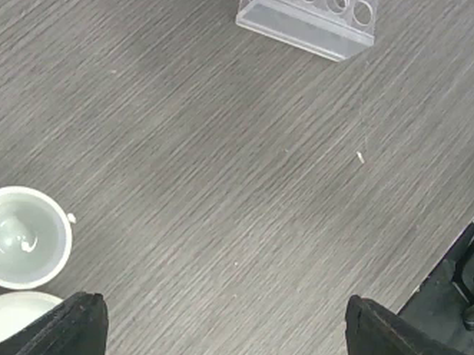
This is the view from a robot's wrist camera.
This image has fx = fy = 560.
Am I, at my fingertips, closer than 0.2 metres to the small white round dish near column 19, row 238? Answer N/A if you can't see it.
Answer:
yes
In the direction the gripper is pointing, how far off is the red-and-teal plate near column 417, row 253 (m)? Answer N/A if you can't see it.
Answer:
N/A
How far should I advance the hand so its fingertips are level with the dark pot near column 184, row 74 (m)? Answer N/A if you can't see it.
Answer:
N/A
